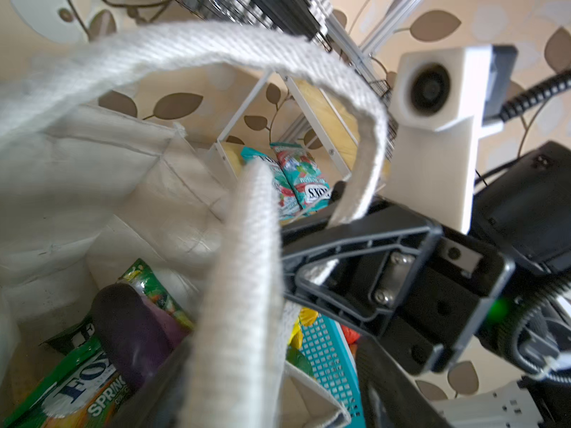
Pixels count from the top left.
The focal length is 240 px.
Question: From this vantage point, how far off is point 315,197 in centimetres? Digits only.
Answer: 48.9

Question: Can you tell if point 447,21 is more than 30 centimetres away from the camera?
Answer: yes

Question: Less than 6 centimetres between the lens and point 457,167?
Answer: no

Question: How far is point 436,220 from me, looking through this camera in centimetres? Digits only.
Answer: 12.8

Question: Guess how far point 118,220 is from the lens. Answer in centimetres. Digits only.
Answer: 29.7

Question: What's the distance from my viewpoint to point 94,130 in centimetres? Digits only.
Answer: 17.3

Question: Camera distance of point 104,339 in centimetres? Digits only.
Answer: 23.3

